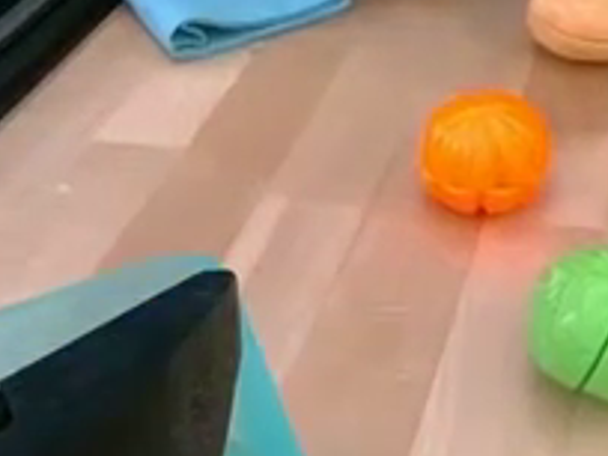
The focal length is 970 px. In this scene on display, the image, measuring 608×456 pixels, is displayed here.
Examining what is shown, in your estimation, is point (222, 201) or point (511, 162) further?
point (222, 201)

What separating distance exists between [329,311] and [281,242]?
0.144 ft

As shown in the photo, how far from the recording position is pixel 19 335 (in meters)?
0.280

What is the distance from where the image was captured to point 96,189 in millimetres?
423

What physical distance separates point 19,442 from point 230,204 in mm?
336

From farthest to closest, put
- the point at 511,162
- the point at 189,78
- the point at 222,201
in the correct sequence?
the point at 189,78
the point at 222,201
the point at 511,162

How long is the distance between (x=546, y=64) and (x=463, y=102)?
0.102 m

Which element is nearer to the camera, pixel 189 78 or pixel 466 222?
pixel 466 222

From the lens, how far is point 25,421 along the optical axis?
7.3 centimetres

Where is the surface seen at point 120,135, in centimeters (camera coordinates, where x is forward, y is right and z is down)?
(45.1, -8.2, -4.3)

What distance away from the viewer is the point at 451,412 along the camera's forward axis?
1.009ft

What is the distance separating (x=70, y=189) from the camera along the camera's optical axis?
426mm

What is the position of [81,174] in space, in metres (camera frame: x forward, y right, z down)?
(0.432, -0.095, -0.024)

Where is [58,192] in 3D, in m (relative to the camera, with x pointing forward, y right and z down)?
(0.425, -0.103, -0.016)

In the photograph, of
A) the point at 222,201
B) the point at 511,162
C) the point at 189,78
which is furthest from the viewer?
the point at 189,78

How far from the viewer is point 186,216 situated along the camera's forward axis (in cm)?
40.2

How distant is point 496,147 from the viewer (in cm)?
36.0

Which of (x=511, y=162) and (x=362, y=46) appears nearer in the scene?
(x=511, y=162)

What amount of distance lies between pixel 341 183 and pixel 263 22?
0.135 metres

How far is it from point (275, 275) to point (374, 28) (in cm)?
18.5

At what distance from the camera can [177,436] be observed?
9.1 cm

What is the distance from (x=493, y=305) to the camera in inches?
13.40

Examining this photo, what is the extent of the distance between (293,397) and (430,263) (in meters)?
0.077
